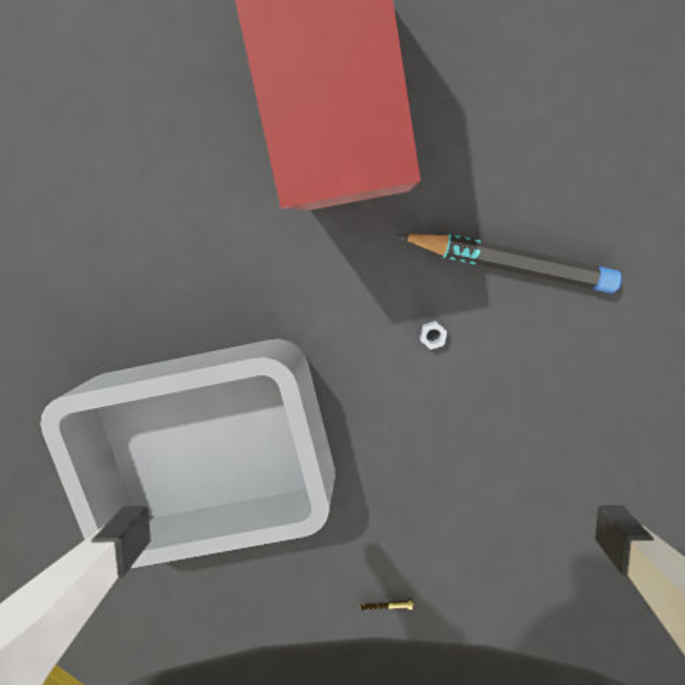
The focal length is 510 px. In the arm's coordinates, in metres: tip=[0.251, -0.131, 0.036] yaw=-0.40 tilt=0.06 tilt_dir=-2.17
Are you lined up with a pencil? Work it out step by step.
Pencil: pixel (518, 261)
Going straight down, the gripper lands at: (376, 386)
Error right in the image ≈ 0.054 m
Error up in the image ≈ 0.053 m
Image right, in the arm's axes = (cos(yaw), sin(yaw)) = (cos(-0.40), sin(-0.40)) = (0.921, -0.389)
Image up, in the arm's axes = (-sin(yaw), cos(yaw)) = (0.389, 0.921)
Move = error right × image right + error up × image up = 0.054 × (0.921, -0.389) + 0.053 × (0.389, 0.921) = (0.070, 0.028) m
Goal = tip + move = (0.251, -0.131) + (0.070, 0.028) = (0.321, -0.103) m
Distance to move = √(0.070² + 0.028²) = 0.075 m
Lined up (within 0.02 m)? 0.075 ≥ 0.02, so no
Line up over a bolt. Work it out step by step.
Bolt: pixel (388, 605)
Going straight down, the gripper lands at: (376, 386)
Error right in the image ≈ 0.005 m
Error up in the image ≈ -0.107 m
Image right, in the arm's axes = (cos(yaw), sin(yaw)) = (cos(-0.40), sin(-0.40)) = (0.921, -0.389)
Image up, in the arm's axes = (-sin(yaw), cos(yaw)) = (0.389, 0.921)
Move = error right × image right + error up × image up = 0.005 × (0.921, -0.389) + (-0.107) × (0.389, 0.921) = (-0.037, -0.100) m
Goal = tip + move = (0.251, -0.131) + (-0.037, -0.100) = (0.214, -0.231) m
Distance to move = √((-0.037)² + (-0.100)²) = 0.107 m
Already lined up (within 0.02 m)? 0.107 ≥ 0.02, so no
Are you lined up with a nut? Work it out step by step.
Nut: pixel (437, 341)
Going straight down, the gripper lands at: (376, 386)
Error right in the image ≈ 0.025 m
Error up in the image ≈ 0.020 m
Image right, in the arm's axes = (cos(yaw), sin(yaw)) = (cos(-0.40), sin(-0.40)) = (0.921, -0.389)
Image up, in the arm's axes = (-sin(yaw), cos(yaw)) = (0.389, 0.921)
Move = error right × image right + error up × image up = 0.025 × (0.921, -0.389) + 0.020 × (0.389, 0.921) = (0.031, 0.009) m
Goal = tip + move = (0.251, -0.131) + (0.031, 0.009) = (0.282, -0.122) m
Distance to move = √(0.031² + 0.009²) = 0.032 m
Lined up (within 0.02 m)? 0.032 ≥ 0.02, so no
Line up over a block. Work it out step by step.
Block: pixel (330, 99)
Going straight down, the gripper lands at: (376, 386)
Error right in the image ≈ -0.012 m
Error up in the image ≈ 0.100 m
Image right, in the arm's axes = (cos(yaw), sin(yaw)) = (cos(-0.40), sin(-0.40)) = (0.921, -0.389)
Image up, in the arm's axes = (-sin(yaw), cos(yaw)) = (0.389, 0.921)
Move = error right × image right + error up × image up = -0.012 × (0.921, -0.389) + 0.100 × (0.389, 0.921) = (0.028, 0.097) m
Goal = tip + move = (0.251, -0.131) + (0.028, 0.097) = (0.279, -0.034) m
Distance to move = √(0.028² + 0.097²) = 0.101 m
Already lined up (within 0.02 m)? 0.101 ≥ 0.02, so no
